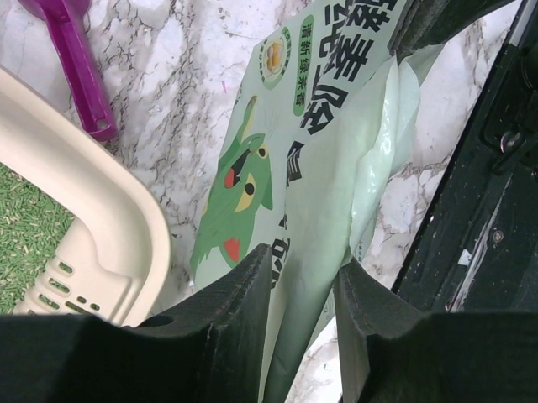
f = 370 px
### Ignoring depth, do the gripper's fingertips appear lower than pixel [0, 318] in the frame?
No.

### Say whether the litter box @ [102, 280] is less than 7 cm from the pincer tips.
No

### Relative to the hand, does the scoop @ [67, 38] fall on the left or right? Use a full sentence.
In the photo, the scoop @ [67, 38] is found to the left of the gripper.

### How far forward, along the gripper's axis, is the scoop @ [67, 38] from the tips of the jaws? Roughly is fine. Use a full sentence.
The remaining forward travel before the fingers are even with the scoop @ [67, 38] is 23 cm.

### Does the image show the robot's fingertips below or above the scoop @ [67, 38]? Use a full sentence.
In the image, the robot's fingertips are below the scoop @ [67, 38].

